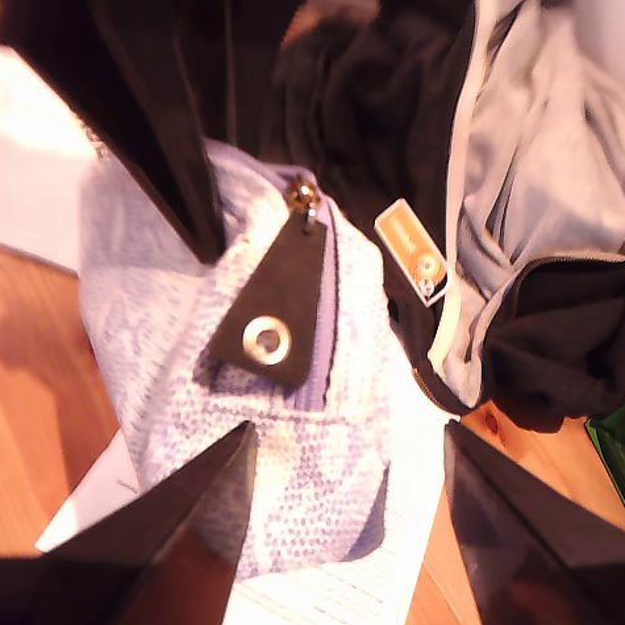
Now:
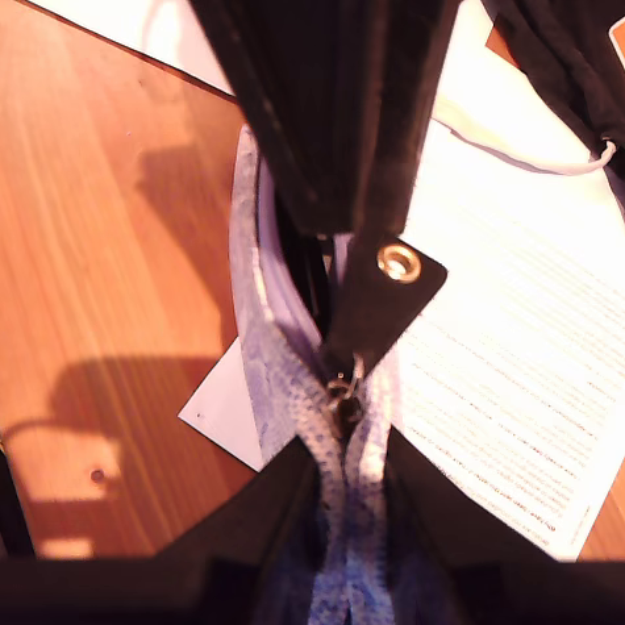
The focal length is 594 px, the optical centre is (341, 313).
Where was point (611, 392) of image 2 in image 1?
[412, 481]
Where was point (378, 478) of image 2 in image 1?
moved
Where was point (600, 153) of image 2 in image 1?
hidden
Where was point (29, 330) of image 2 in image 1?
out of view
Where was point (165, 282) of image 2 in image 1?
[22, 427]
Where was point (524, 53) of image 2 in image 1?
hidden
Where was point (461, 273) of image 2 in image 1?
hidden
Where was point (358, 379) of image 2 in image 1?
moved
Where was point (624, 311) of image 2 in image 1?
[413, 417]
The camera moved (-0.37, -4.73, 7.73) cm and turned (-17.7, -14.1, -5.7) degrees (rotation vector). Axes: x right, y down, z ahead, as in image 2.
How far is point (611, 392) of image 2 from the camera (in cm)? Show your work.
Same point in image 1: (412, 481)
Lens distortion: small
Without the rotation = (412, 481) rotated by (17.7, 14.1, 5.7) degrees = (554, 310)
Parallax in y = 310 - 392 = -82 px
Pixels from centre = 310 - 313 = -3 px
Depth = (focal length · move down - pixels from centre · move ahead) / parallax = (594 · (-4.73) - (-3) · 7.73) / (-82) = (-2809.62 - (-23.19)) / (-82) = -2786.43 / (-82) = 34.0 cm
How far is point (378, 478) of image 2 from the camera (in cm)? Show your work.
Same point in image 1: it moved, so can't triangulate
Depth ≈ 10.9 cm
